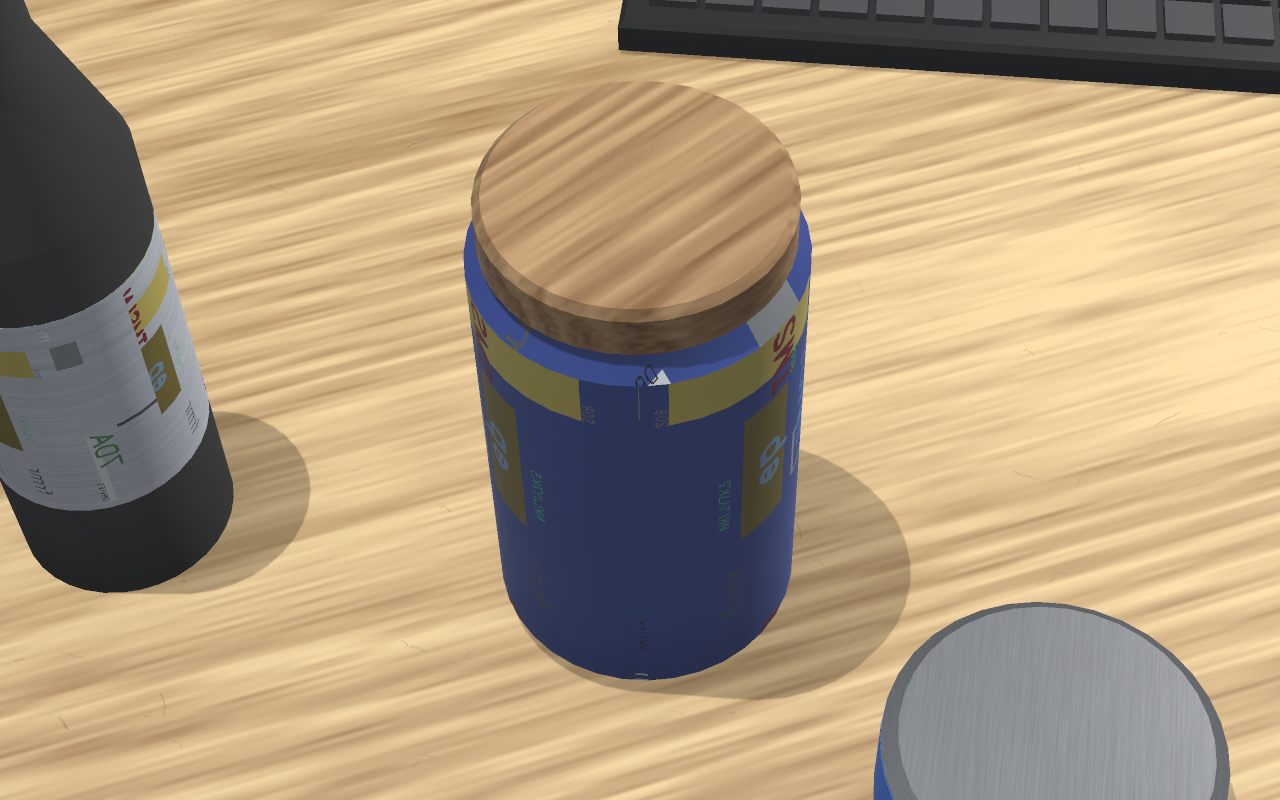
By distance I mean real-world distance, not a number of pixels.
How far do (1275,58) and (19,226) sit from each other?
415mm

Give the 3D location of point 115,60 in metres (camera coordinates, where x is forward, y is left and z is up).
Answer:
(0.727, 0.179, 0.116)

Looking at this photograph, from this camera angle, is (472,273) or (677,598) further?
(677,598)

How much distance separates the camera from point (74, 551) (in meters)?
0.579

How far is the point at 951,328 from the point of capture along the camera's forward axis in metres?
0.647

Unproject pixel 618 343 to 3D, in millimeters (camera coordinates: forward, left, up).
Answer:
(461, 5, 12)

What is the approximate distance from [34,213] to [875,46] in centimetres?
32.1

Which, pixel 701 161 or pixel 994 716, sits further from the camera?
pixel 994 716

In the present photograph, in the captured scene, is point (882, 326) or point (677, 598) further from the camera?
point (882, 326)

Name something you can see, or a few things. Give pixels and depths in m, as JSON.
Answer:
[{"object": "jar", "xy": [641, 372], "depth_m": 0.467}]

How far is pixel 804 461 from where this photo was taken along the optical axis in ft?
2.026

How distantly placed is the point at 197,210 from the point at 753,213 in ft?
0.888

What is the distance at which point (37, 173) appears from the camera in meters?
0.479

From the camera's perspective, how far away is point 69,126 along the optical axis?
1.582 ft

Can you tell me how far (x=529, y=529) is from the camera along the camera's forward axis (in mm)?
532

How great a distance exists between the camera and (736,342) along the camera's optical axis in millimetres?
471

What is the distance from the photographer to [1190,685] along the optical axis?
0.530 m

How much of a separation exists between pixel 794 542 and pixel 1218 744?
0.134m
